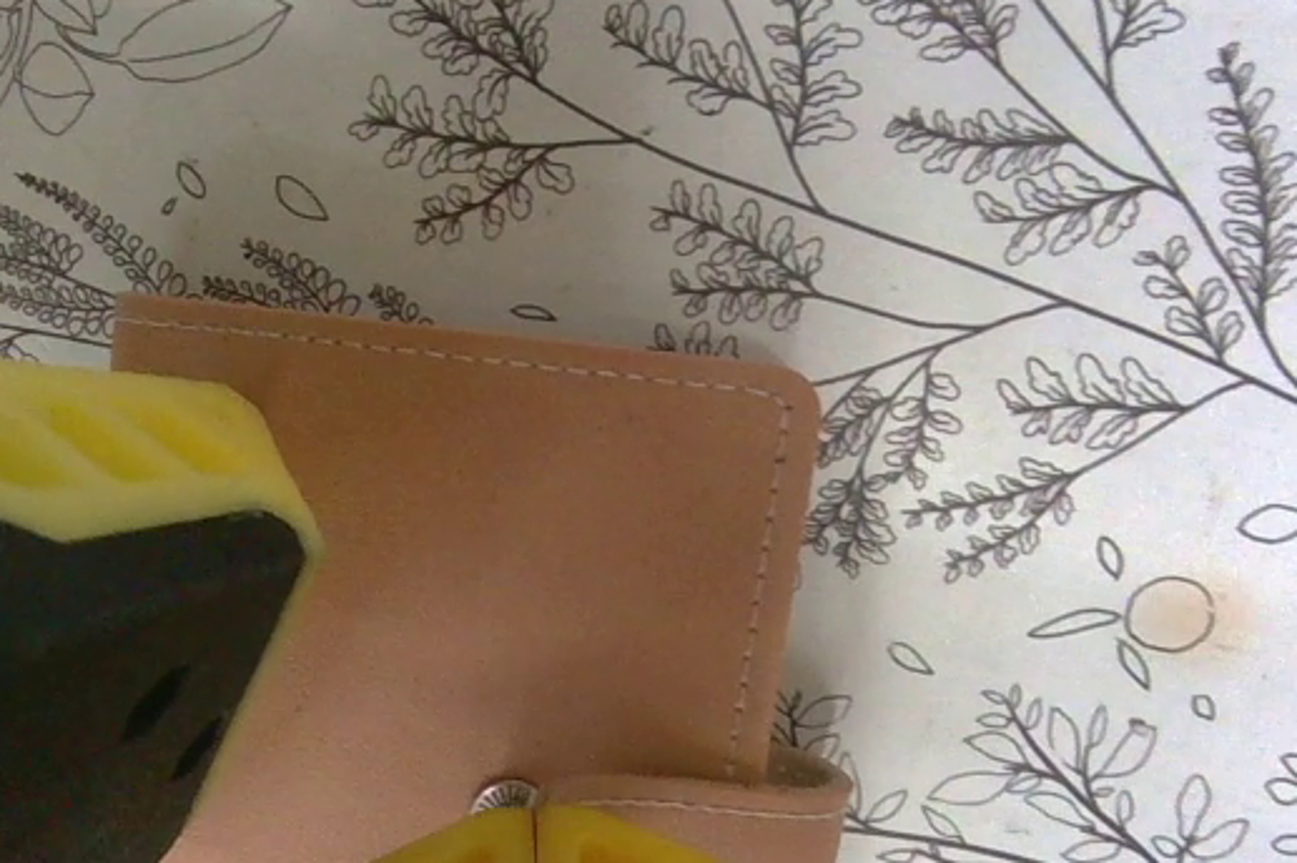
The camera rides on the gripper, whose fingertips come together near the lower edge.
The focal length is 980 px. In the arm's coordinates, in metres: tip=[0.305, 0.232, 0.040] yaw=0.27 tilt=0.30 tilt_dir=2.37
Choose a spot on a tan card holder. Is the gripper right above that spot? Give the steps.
Tan card holder: pixel (550, 593)
Going straight down, the gripper lands at: (554, 780)
Gap right in the image: about 0.000 m
Gap up in the image: about 0.022 m
Image right, in the arm's axes = (cos(yaw), sin(yaw)) = (cos(0.27), sin(0.27)) = (0.964, 0.267)
Image up, in the arm's axes = (-sin(yaw), cos(yaw)) = (-0.267, 0.964)
Move = gap right * image right + gap up * image up = 0.000 * (0.964, 0.267) + 0.022 * (-0.267, 0.964) = (-0.006, 0.021) m
Target = tip + move = (0.305, 0.232) + (-0.006, 0.021) = (0.299, 0.253) m
Distance to move = sqrt((-0.006)^2 + 0.021^2) = 0.022 m
Lined up (within 0.02 m)? 0.022 >= 0.02, so no
